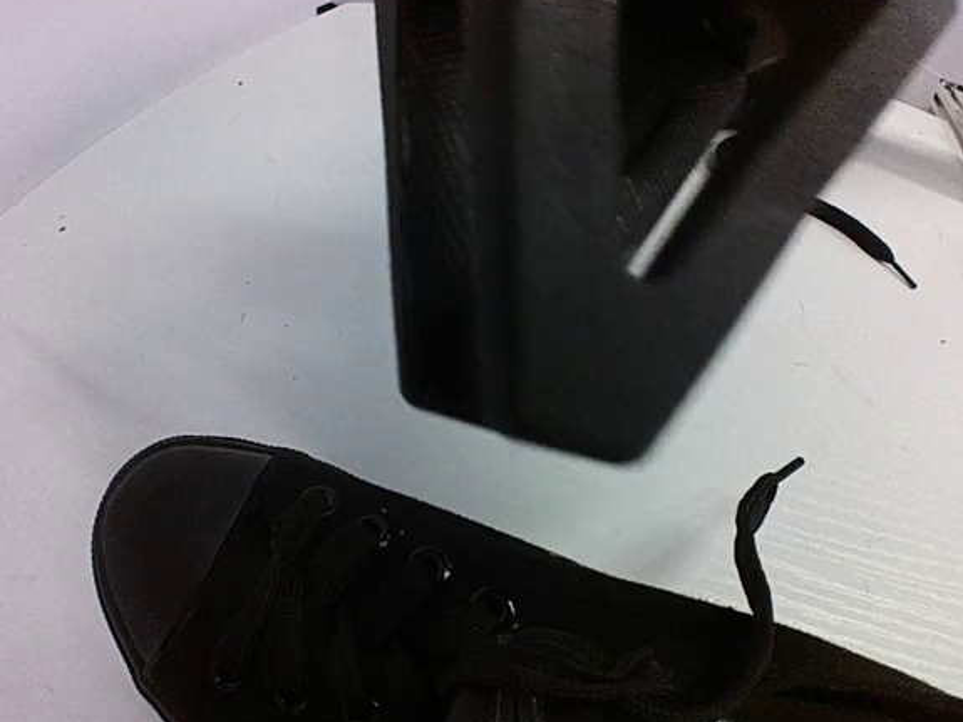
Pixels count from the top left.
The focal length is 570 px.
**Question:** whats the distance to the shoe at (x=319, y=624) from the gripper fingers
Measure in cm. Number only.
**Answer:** 4.5

